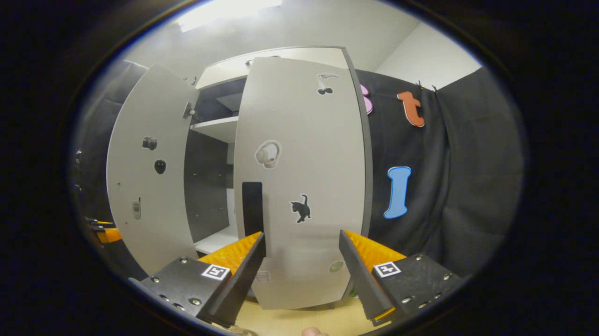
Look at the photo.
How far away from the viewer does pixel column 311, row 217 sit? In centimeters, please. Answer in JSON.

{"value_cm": 27.7}

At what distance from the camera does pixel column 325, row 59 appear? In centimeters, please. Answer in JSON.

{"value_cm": 32.8}

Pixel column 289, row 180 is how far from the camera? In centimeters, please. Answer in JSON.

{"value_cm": 27.2}

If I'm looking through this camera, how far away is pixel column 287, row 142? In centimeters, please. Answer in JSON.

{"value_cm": 27.2}

